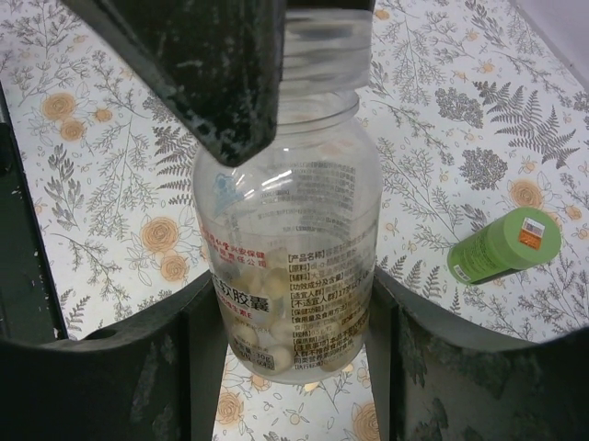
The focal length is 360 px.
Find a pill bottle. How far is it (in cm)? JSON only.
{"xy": [522, 241], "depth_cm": 29.4}
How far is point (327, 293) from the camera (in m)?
0.093
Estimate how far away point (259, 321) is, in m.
0.096
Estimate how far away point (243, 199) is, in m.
0.079
